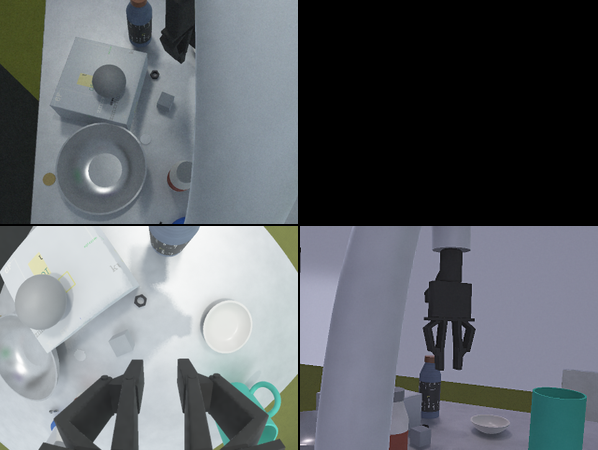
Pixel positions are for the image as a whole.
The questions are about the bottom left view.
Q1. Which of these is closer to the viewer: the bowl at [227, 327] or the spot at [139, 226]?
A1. spot at [139, 226]

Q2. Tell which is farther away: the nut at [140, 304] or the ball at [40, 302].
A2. nut

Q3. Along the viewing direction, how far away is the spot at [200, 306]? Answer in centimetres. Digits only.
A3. 24.5

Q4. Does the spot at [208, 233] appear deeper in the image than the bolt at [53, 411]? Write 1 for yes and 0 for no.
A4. 0

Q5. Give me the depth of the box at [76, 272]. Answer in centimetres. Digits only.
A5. 17.2

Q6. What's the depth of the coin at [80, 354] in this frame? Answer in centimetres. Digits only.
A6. 27.4

